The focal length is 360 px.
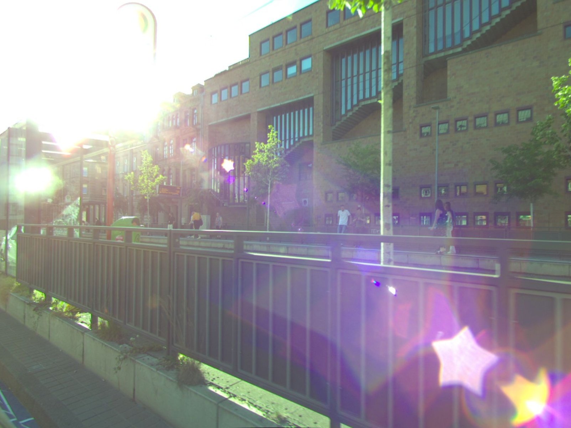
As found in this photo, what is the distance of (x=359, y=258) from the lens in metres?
12.4

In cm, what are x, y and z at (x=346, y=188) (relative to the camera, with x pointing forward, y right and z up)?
(3033, 519, 209)

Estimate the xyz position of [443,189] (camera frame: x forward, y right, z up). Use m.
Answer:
(28.57, 12.60, 1.86)

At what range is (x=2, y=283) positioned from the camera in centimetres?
566

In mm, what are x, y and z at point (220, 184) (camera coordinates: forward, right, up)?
(39180, -7238, 3189)

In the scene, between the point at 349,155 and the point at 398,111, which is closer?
the point at 398,111

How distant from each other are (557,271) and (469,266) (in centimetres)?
199

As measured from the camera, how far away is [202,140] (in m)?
43.7

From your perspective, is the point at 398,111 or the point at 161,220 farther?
the point at 161,220

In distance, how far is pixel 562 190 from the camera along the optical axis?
20938 mm

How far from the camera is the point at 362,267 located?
35.5 ft

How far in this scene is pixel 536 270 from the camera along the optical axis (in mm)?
9222

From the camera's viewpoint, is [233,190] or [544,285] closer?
[544,285]

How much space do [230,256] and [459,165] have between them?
722 inches

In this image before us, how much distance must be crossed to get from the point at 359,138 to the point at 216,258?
1989 cm

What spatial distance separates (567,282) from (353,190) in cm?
1848

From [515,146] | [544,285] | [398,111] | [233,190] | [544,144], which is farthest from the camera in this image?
[233,190]

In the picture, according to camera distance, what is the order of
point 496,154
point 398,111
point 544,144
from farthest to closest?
point 496,154 > point 544,144 > point 398,111

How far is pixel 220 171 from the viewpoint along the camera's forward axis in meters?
39.2

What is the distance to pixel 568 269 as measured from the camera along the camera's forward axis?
28.9ft

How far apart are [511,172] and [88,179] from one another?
239ft

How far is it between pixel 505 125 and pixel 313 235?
15.4 meters

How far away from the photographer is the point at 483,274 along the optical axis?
9391 millimetres
